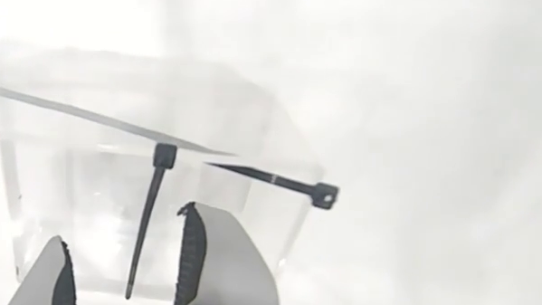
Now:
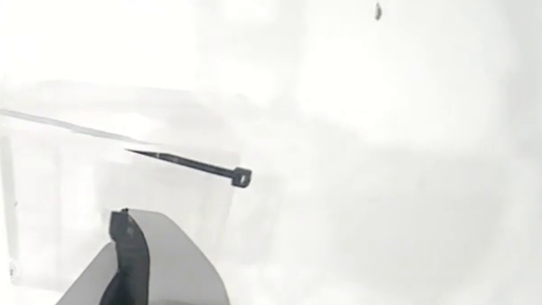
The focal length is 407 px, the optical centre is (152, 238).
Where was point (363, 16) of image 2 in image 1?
out of view
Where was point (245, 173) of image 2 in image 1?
[331, 191]
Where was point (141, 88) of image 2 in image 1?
[175, 62]
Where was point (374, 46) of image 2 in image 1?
[480, 10]
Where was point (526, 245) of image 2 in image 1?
out of view
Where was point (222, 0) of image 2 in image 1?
out of view
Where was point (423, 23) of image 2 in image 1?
out of view
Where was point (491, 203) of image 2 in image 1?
out of view
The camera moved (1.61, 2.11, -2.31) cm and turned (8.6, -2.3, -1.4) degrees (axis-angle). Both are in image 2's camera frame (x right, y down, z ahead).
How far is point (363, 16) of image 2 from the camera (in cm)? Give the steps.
In image 1: out of view, so can't triangulate
Estimated depth ≈ 12.2 cm
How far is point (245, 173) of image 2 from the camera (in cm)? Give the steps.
In image 1: (331, 191)
Lens distortion: small
Without the rotation = (331, 191) rotated by (-8.6, 2.3, 1.4) degrees = (350, 257)
Disparity in x = 350 - 245 = 105 px
Pixels from centre = 350 - 152 = 198 px
Depth = (focal length × move right - pixels from centre × move ahead) / disparity = (407 × 1.61 - 198 × (-2.31)) / 105 = (655.27 - (-457.38)) / 105 = 1112.65 / 105 = 10.6 cm
